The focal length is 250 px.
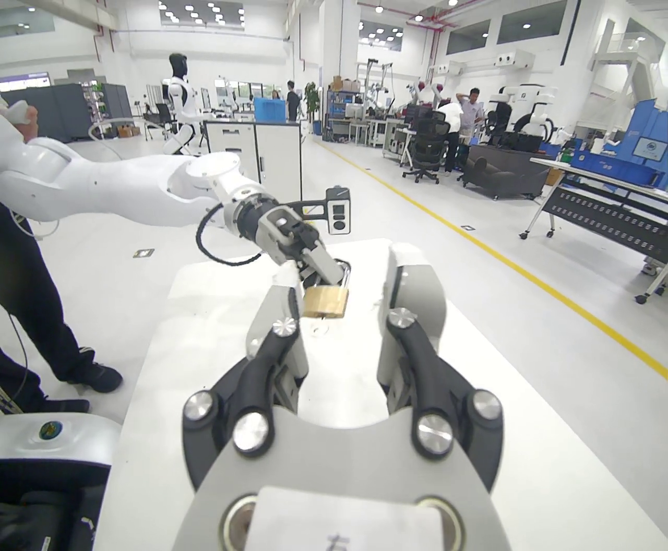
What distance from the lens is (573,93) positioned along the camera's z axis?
15.434 feet

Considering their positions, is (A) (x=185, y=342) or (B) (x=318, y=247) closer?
(B) (x=318, y=247)

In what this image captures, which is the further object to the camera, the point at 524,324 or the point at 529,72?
the point at 529,72

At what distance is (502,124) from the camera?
3373 mm

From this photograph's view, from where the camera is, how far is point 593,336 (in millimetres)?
1350

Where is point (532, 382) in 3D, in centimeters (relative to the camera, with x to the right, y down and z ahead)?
(90.2, 55.1, 110.9)

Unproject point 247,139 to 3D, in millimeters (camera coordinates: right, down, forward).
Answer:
(-832, -1146, 2241)

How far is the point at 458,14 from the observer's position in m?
5.41

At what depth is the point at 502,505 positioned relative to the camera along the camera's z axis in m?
0.25

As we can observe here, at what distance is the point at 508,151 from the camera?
327.9 cm

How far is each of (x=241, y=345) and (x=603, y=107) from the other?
8456mm

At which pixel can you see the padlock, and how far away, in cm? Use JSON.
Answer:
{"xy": [326, 301], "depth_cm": 23.0}

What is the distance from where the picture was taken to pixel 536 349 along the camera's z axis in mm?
1274

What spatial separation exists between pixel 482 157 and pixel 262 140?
3176 mm

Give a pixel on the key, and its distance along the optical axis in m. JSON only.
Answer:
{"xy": [320, 331], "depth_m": 0.471}

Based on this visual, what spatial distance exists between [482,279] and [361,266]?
4.956 feet

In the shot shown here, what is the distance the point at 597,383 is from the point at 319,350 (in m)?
1.50

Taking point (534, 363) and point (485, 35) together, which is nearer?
point (534, 363)

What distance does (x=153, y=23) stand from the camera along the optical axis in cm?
497.5
